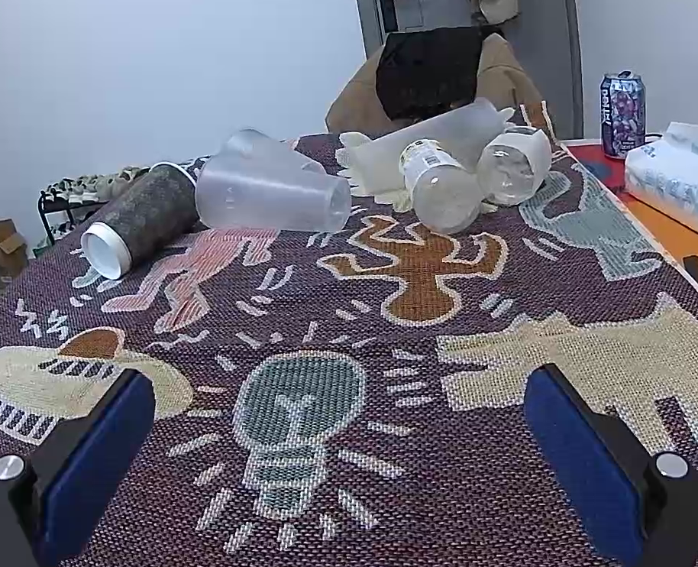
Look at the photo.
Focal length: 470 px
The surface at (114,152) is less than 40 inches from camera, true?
nope
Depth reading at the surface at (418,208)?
The depth is 16.8 inches.
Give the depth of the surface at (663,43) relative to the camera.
I'd estimate 38.8 inches.
